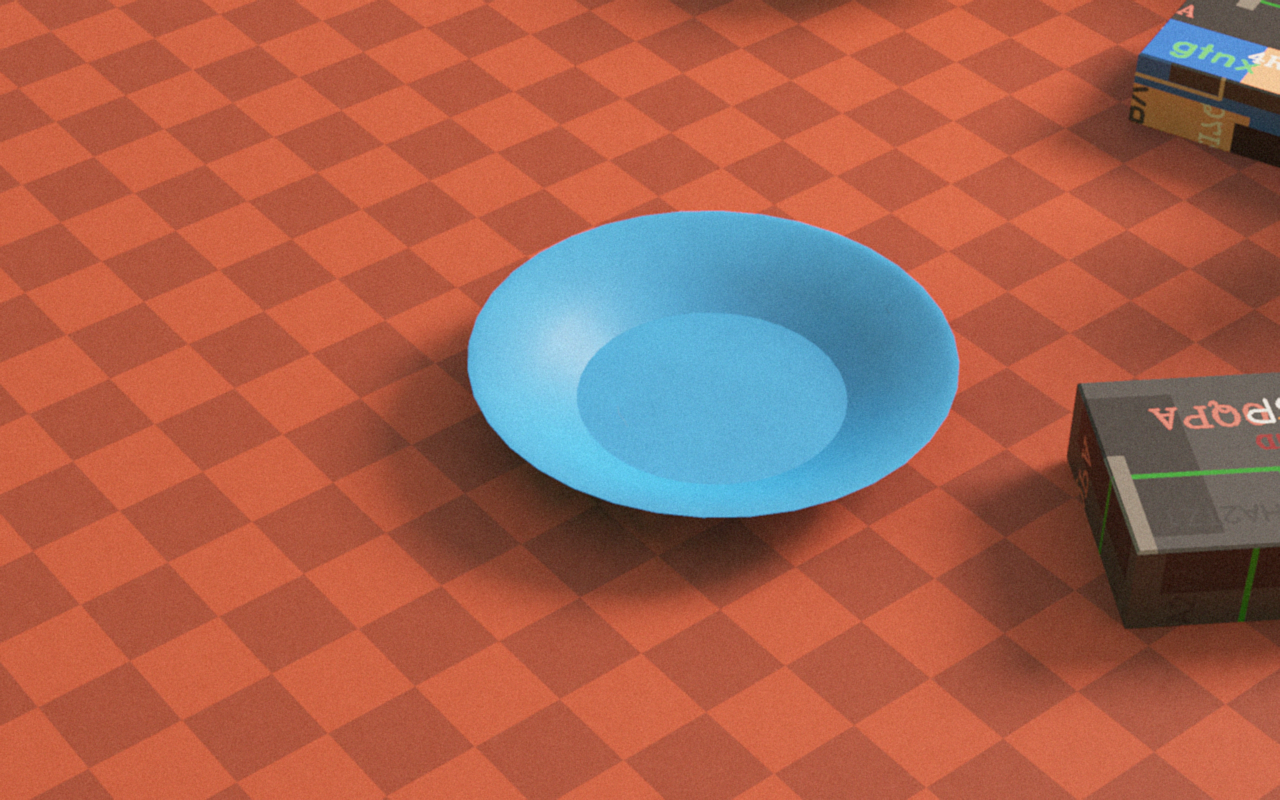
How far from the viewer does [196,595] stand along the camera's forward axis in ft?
2.317

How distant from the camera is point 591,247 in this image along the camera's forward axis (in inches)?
31.58

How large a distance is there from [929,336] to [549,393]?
0.117 metres

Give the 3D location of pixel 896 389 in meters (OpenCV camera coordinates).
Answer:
(0.077, -0.003, 0.758)

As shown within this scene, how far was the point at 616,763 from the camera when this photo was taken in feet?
2.159

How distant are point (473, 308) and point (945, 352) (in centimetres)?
15.4

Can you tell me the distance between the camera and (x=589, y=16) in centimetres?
94.7

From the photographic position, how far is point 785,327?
2.606 feet

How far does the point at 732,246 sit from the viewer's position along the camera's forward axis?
2.652 ft

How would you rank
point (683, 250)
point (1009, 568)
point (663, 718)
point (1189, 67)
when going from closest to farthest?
point (663, 718)
point (1009, 568)
point (683, 250)
point (1189, 67)

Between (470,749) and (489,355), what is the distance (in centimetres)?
14.3

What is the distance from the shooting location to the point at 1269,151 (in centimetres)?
86.8

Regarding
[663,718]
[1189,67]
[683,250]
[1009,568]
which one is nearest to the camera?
[663,718]

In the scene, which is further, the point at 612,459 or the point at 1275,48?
the point at 1275,48

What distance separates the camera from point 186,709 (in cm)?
67.2

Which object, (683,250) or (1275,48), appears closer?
(683,250)

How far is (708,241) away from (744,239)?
0.038ft

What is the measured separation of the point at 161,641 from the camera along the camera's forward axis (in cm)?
69.2

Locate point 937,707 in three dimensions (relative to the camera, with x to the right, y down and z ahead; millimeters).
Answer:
(79, 82, 674)

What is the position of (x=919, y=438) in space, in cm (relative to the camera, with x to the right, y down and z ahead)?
(8.1, 1.1, 72.8)

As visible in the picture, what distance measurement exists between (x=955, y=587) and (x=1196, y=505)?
7.0cm

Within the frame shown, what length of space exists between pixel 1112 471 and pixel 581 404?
0.163 metres
